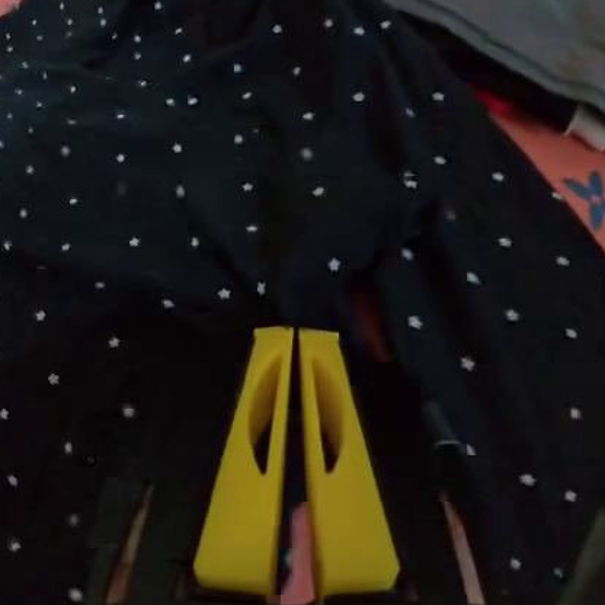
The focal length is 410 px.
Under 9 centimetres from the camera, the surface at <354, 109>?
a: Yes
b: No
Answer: b
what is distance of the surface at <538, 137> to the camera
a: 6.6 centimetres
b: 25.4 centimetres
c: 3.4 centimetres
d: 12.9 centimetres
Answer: b
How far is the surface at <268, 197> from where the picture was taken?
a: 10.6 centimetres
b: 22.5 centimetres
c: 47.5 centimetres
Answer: b
